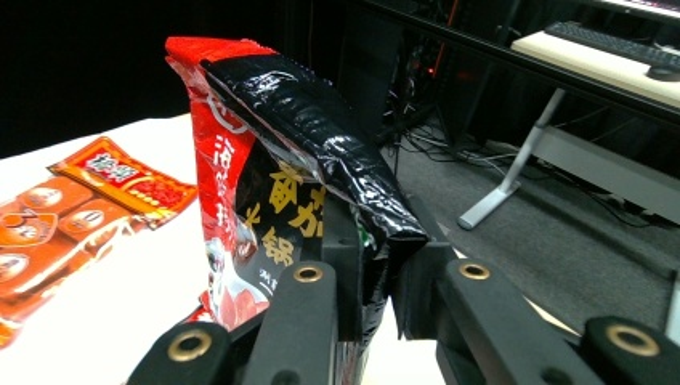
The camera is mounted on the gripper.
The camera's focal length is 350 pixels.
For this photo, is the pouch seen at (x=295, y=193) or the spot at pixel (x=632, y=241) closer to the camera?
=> The pouch seen at (x=295, y=193), it seems.
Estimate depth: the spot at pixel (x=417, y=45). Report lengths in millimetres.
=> Depth: 1832 mm.
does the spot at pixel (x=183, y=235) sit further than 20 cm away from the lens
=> yes
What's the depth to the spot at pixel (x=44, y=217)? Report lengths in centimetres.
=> Its depth is about 38.7 cm.
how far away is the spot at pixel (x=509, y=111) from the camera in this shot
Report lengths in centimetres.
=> Its depth is about 188.8 cm.
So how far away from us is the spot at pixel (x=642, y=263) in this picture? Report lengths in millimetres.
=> Somewhere near 1491 mm.
